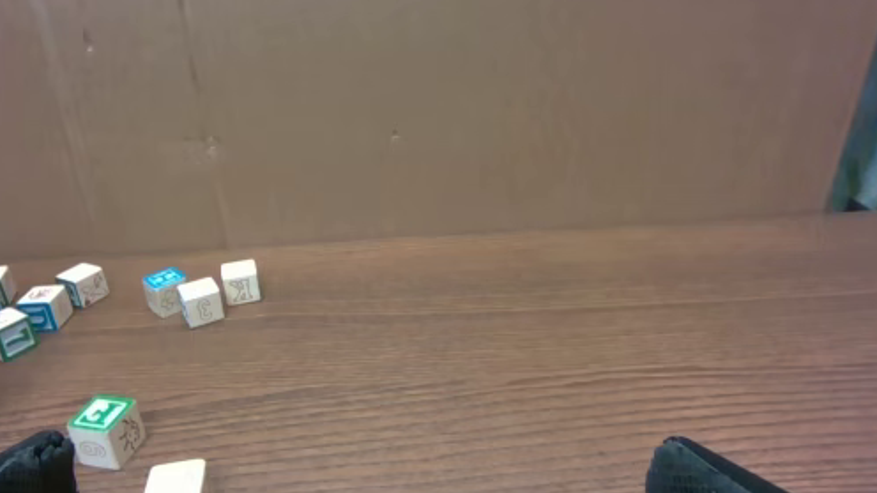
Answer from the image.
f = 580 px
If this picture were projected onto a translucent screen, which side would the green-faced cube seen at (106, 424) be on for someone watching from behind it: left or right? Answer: right
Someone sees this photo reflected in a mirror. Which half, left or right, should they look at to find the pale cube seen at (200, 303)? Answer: right
